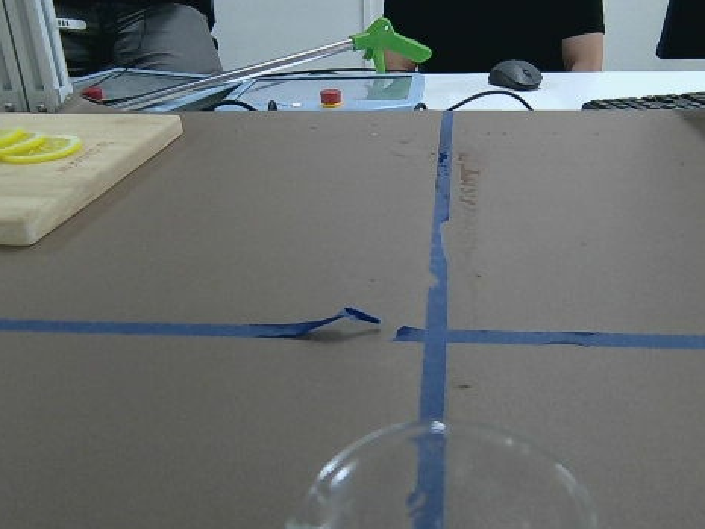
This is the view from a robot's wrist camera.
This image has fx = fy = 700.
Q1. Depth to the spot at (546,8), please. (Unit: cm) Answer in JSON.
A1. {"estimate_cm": 146.3}

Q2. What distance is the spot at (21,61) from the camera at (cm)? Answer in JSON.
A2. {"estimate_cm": 66.6}

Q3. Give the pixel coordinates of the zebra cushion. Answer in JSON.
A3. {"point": null}

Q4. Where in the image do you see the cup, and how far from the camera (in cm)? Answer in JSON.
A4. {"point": [444, 520], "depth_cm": 21.5}

